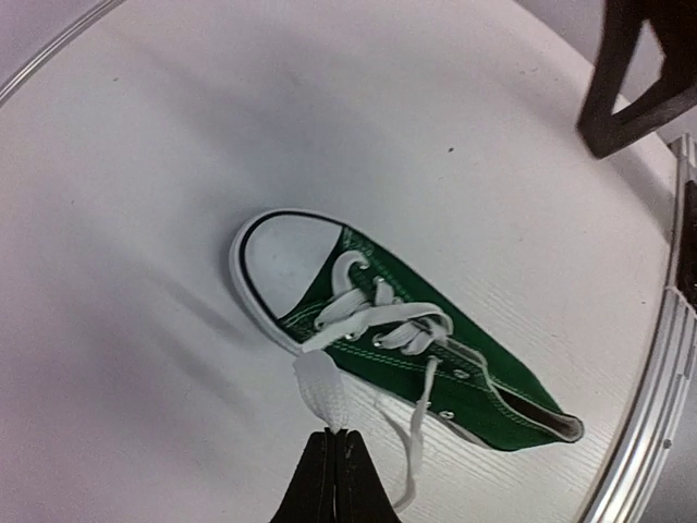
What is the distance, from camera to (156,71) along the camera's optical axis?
281 millimetres

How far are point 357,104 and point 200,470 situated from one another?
313 millimetres

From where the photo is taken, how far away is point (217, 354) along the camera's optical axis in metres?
0.234

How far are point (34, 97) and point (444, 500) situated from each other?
0.508m

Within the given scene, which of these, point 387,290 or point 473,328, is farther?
point 473,328

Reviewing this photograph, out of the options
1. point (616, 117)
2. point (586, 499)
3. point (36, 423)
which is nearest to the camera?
point (616, 117)

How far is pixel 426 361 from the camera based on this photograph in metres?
0.209

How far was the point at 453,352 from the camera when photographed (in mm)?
195

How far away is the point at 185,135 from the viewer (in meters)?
0.270

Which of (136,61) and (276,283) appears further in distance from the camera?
(136,61)

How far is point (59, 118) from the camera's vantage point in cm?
25.3

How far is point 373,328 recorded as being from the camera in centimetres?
21.1

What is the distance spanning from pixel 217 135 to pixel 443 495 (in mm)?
331

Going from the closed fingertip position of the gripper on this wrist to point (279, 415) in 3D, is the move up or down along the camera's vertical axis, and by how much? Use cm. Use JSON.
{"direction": "down", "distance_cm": 5.6}

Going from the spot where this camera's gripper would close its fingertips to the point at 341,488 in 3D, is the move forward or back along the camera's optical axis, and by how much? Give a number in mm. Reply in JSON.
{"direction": "back", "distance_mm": 28}

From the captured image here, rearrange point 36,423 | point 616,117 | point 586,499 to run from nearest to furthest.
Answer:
point 616,117, point 36,423, point 586,499

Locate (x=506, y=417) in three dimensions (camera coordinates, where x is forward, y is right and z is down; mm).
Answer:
(204, 106, 103)

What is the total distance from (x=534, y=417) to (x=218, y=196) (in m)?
0.268

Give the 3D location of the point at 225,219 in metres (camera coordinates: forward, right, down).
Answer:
(0.259, -0.082, -0.025)

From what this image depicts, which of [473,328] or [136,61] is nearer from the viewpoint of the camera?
[473,328]

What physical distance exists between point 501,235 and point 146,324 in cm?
28.8

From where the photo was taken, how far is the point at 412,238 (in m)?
0.282

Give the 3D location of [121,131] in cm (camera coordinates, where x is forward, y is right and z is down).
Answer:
(26.1, -18.1, -10.3)

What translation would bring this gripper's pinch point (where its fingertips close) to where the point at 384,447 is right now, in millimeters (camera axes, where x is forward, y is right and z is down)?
(144, 32, 84)

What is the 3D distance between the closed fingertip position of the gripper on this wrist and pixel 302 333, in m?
0.121

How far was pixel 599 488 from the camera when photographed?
0.827ft

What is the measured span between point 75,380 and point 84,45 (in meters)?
0.321
